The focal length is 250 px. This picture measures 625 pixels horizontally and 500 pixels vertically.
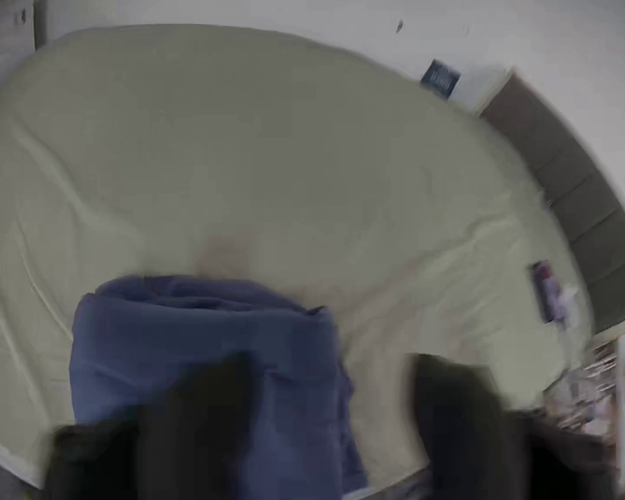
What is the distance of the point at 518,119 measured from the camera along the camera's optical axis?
0.753 metres

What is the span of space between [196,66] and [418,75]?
959mm

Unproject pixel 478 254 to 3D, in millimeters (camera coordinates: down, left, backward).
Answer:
(8, -324, -418)

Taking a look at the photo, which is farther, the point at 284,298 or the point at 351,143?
the point at 351,143

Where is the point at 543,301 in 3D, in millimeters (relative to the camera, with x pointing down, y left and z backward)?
(134, -587, -443)

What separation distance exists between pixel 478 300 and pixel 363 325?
0.825 feet

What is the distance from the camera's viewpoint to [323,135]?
403mm

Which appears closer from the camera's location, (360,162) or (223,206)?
(223,206)

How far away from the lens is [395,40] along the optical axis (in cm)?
74.8

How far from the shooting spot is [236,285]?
0.220 meters

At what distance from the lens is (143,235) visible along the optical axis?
8.30 inches

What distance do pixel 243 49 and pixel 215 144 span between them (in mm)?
479

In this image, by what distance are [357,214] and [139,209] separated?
0.879ft

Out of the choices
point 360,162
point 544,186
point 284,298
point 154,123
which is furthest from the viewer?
point 544,186

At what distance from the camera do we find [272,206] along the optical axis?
11.34 inches

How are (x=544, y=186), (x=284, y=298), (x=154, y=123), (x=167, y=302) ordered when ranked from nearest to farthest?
1. (x=167, y=302)
2. (x=284, y=298)
3. (x=154, y=123)
4. (x=544, y=186)

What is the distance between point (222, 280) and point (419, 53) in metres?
1.172

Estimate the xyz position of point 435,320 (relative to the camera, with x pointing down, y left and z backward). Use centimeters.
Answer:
(9.7, -16.7, -30.5)

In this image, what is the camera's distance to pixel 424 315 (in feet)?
0.989

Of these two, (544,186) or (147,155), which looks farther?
(544,186)

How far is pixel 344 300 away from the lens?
26.4 cm

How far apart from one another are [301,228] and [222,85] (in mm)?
344

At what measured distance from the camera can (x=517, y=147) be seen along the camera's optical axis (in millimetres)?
764
